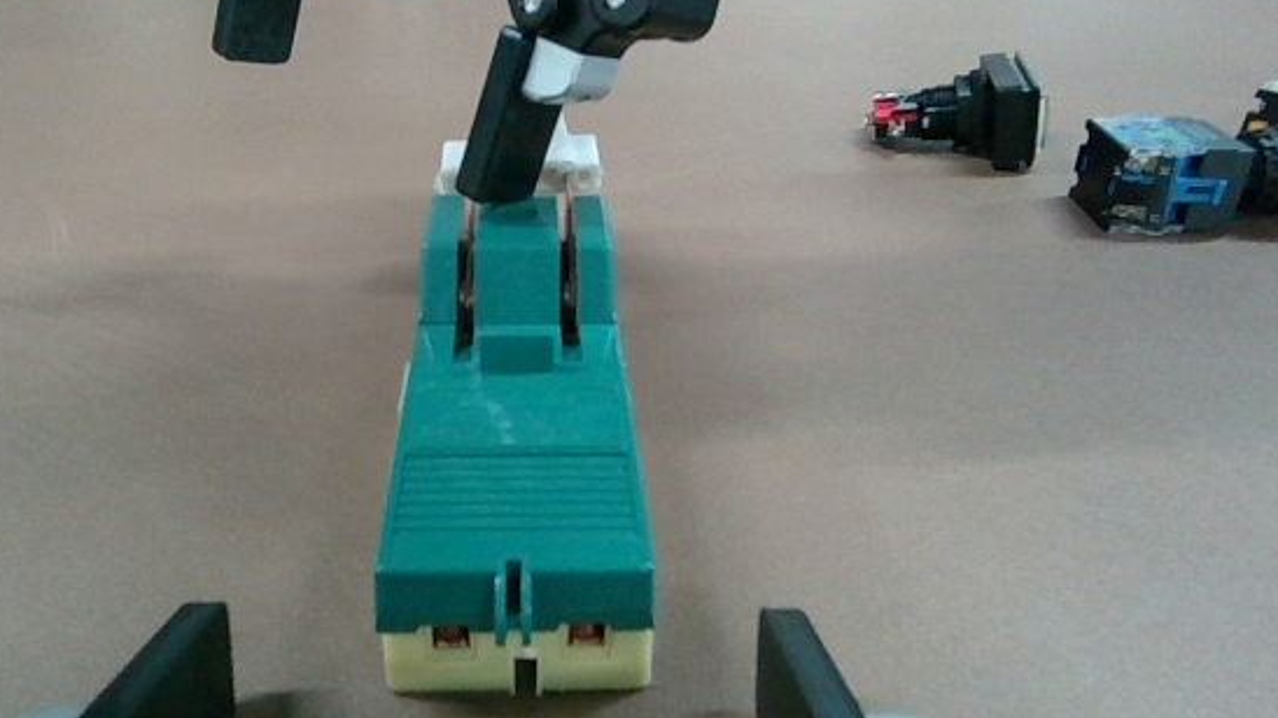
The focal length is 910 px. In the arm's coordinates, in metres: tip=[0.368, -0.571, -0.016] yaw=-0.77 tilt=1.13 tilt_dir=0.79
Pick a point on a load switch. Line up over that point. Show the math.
Load switch: pixel (516, 448)
Spot straight below the gripper: (493, 659)
Gap right in the image ~ 0.004 m
Gap up in the image ~ 0.015 m
Image right, in the arm's axes = (cos(yaw), sin(yaw)) = (cos(-0.77), sin(-0.77)) = (0.718, -0.696)
Image up, in the arm's axes = (-sin(yaw), cos(yaw)) = (0.696, 0.718)
Move = gap right * image right + gap up * image up = 0.004 * (0.718, -0.696) + 0.015 * (0.696, 0.718) = (0.013, 0.008) m
Goal = tip + move = (0.368, -0.571) + (0.013, 0.008) = (0.381, -0.563) m
Distance to move = sqrt(0.013**2 + 0.008**2) = 0.015 m
Lined up to begin with (within 0.02 m)? 0.015 < 0.02, so yes
